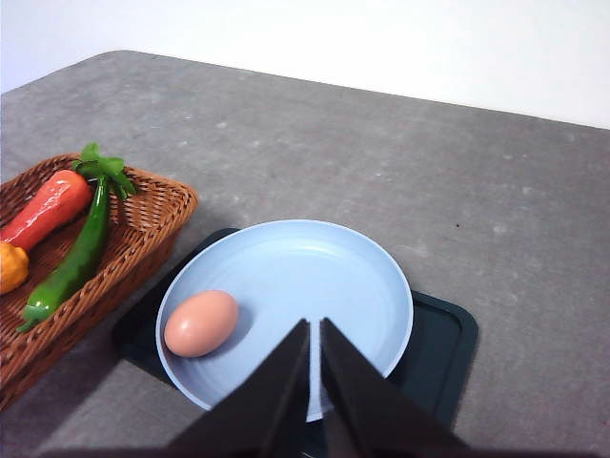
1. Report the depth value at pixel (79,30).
945 millimetres
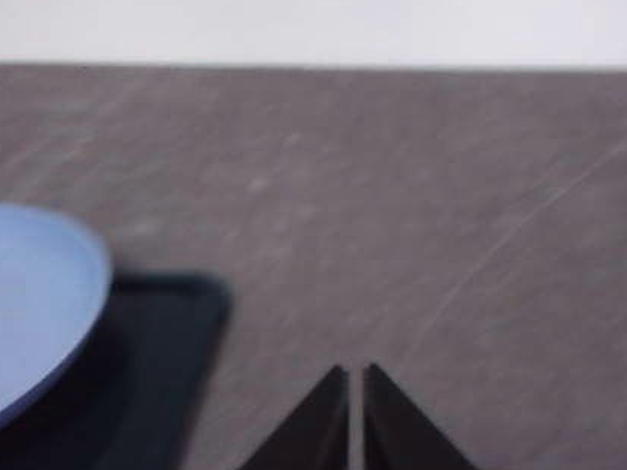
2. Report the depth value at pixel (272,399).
306 millimetres
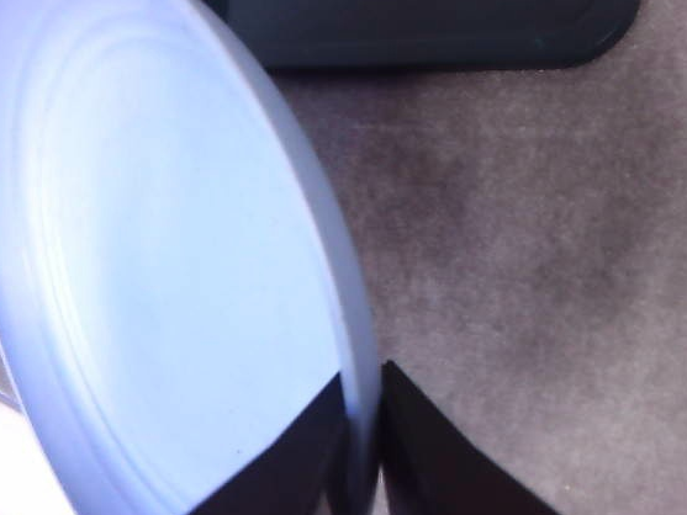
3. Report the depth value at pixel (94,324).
219 millimetres
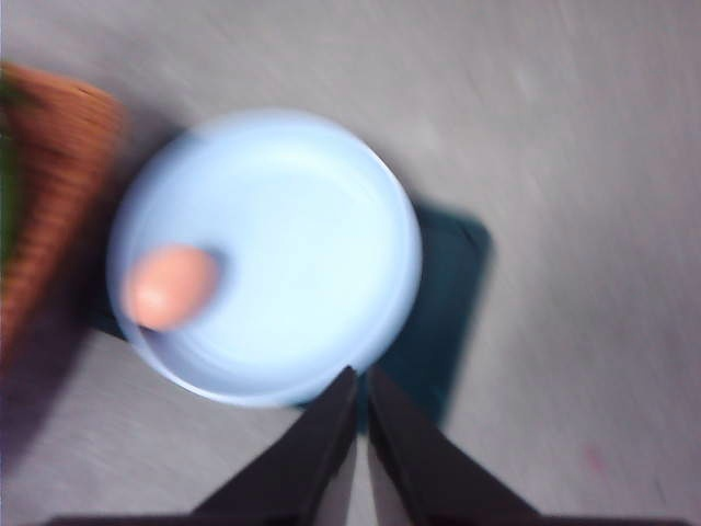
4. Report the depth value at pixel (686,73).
392 millimetres
